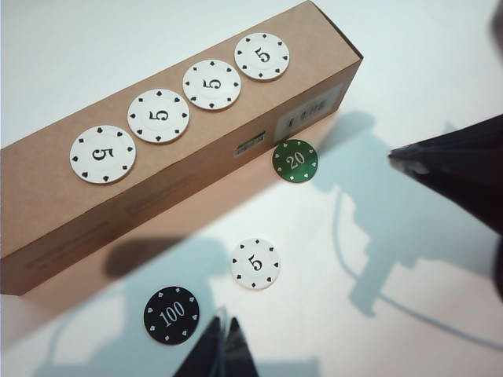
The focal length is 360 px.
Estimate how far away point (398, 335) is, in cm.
26.5
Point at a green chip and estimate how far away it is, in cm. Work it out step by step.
Pixel: (294, 157)
Edges: (273, 157), (316, 164)
Span in the image = √((316 - 273)² + (164 - 157)²) = 44 px
Actual span ≈ 3.7 cm
Depth = focal length · actual span / span in the image = 360 · 3.7 / 44 = 30.3 cm
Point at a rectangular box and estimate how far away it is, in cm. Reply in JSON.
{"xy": [58, 216], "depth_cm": 20.8}
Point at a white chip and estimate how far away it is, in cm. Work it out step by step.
Pixel: (104, 151)
Edges: (70, 154), (135, 154)
Span in the image = 135 - 70 = 65 px
Actual span ≈ 3.8 cm
Depth = focal length · actual span / span in the image = 360 · 3.8 / 65 = 21.0 cm
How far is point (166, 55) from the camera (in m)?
0.323
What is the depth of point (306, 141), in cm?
30.8
